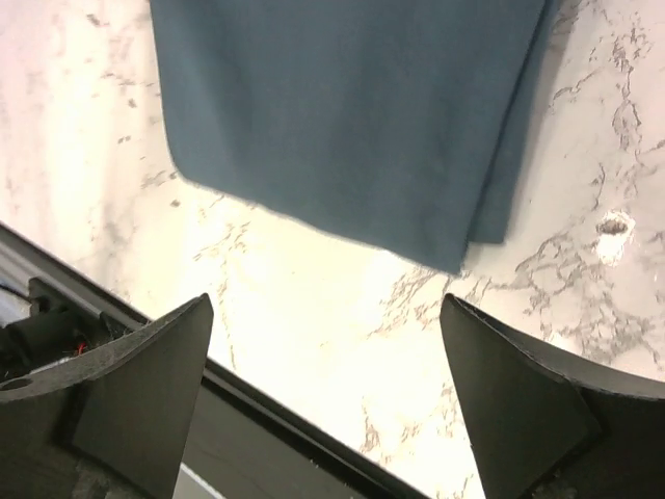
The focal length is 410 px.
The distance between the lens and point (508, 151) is 22.1cm.
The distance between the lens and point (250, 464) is 39.5cm.
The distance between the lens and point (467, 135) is 22.3cm.
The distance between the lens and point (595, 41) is 19.8cm.
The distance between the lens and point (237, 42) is 26.3cm.
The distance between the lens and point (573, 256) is 22.2cm.
